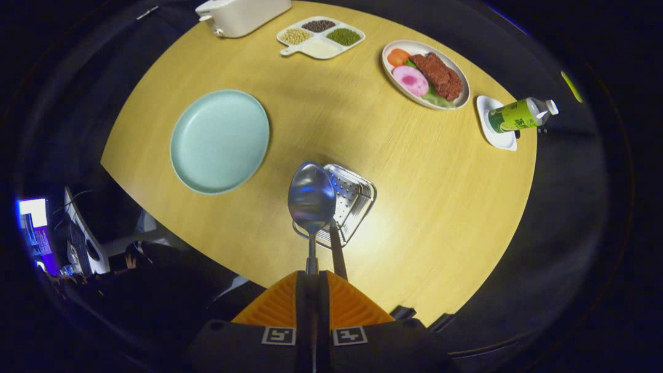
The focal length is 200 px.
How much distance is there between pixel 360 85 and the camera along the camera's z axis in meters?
0.33

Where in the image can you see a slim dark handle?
[337,252]

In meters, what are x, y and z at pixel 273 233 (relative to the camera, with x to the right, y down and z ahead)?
(-0.097, 0.092, 0.323)

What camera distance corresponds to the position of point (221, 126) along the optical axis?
317 mm

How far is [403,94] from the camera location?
0.33m

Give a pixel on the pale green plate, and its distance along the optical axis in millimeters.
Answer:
(219, 141), 318 millimeters

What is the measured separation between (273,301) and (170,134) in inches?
17.51

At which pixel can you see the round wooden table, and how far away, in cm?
[439, 212], 32.7 cm

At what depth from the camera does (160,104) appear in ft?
1.05

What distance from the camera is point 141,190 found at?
324 millimetres

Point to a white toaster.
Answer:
(244,7)

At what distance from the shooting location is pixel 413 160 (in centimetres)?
32.9

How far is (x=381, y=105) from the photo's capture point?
331 millimetres

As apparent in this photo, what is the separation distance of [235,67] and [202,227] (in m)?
0.39

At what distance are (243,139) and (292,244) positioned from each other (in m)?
0.22

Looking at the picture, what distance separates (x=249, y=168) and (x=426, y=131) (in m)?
0.32

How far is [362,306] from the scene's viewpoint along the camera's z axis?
0.09m

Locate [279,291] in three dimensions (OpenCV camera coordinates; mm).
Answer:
(-30, 72, 103)

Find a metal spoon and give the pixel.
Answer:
(311, 196)

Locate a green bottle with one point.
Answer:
(521, 115)
